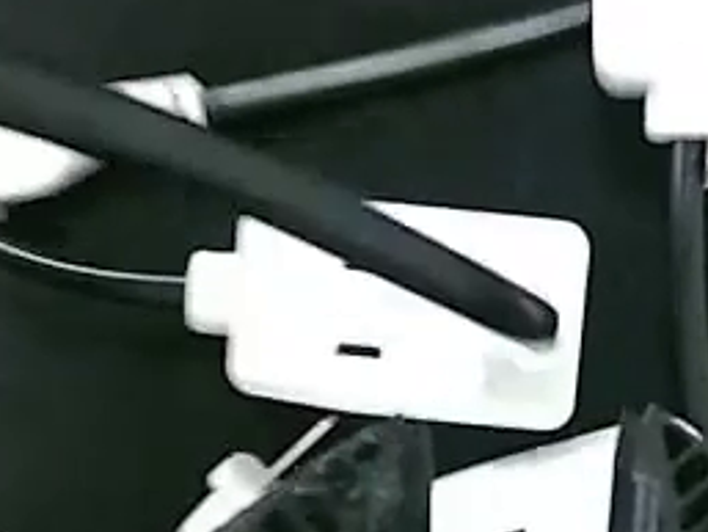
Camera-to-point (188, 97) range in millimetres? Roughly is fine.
about 193 mm
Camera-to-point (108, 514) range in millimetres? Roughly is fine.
about 198 mm
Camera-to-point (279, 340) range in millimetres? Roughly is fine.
about 177 mm
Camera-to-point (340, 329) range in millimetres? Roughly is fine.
about 175 mm
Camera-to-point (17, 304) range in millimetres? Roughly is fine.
about 201 mm
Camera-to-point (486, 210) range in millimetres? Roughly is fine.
about 191 mm
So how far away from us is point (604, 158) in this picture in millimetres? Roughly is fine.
about 188 mm
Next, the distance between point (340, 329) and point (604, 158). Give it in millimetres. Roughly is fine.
about 49 mm
